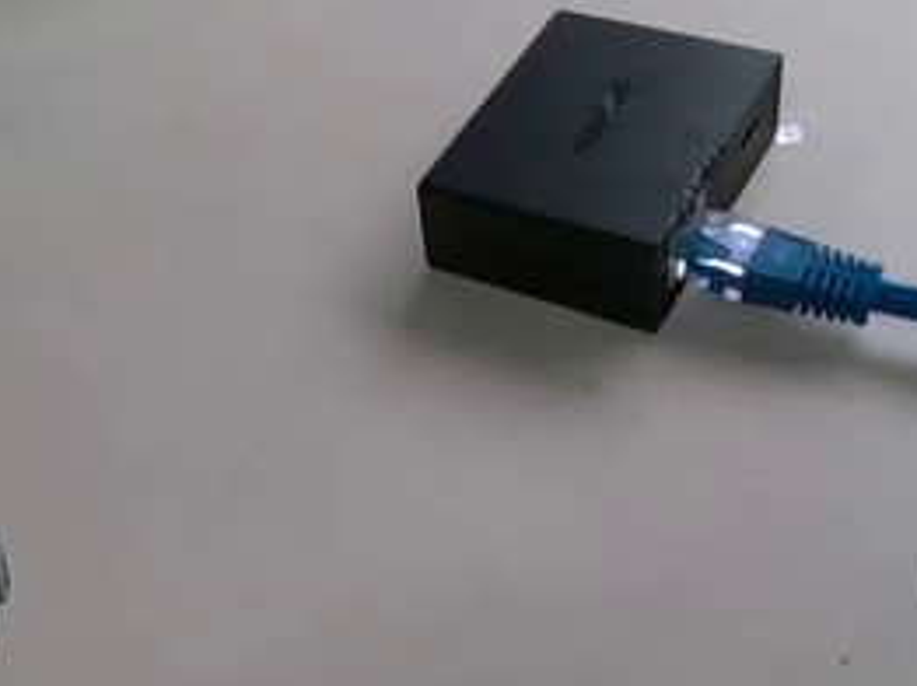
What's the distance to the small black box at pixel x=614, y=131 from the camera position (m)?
About 0.235m.
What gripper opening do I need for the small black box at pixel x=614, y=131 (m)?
About 0.047m.
